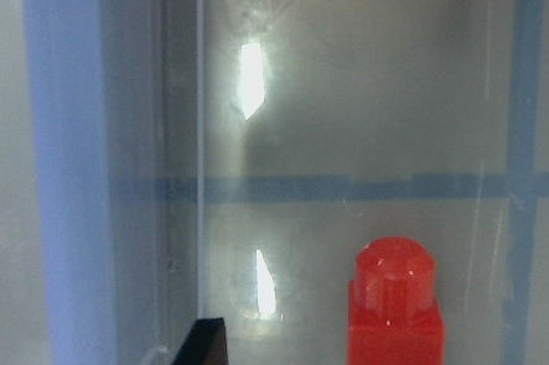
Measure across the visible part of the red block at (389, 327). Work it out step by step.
Actual size: about 3.3 cm
Edges: (347, 327), (444, 327)
Size in the image = 444 - 347 = 97 px
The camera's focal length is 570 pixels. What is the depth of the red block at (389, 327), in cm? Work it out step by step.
Distance from the camera = focal length * actual size / size in the image = 570 * 3.3 / 97 = 19.4 cm
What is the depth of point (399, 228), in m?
0.223
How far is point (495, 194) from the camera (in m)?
0.220
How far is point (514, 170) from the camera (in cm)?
21.8
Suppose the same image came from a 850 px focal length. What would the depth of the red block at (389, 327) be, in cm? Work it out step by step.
Distance from the camera = focal length * actual size / size in the image = 850 * 3.3 / 97 = 28.9 cm
